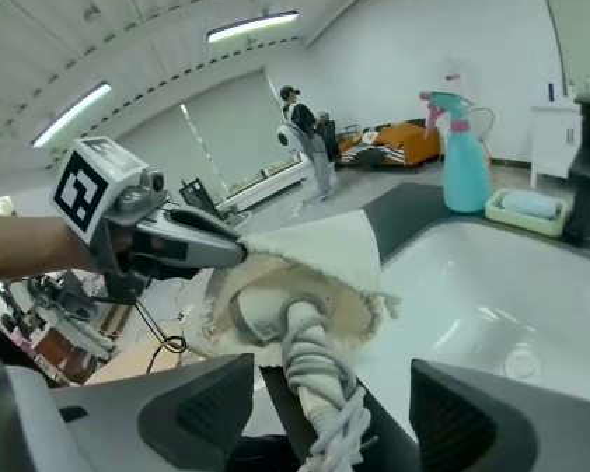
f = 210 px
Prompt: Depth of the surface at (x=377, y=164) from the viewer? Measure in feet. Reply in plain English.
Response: Maybe 10.4 feet.

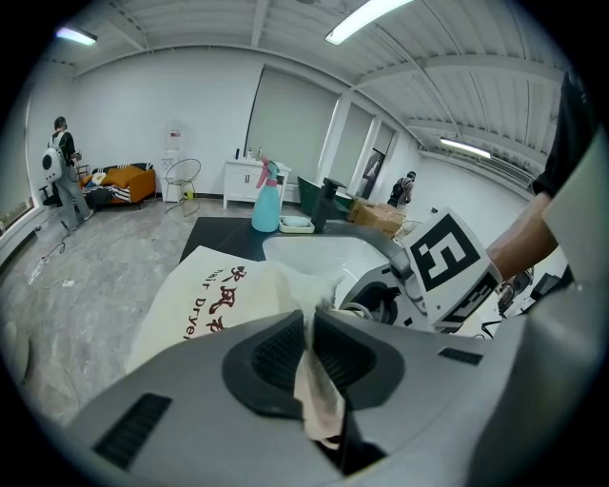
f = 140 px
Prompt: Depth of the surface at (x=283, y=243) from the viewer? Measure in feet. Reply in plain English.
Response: Maybe 1.4 feet.

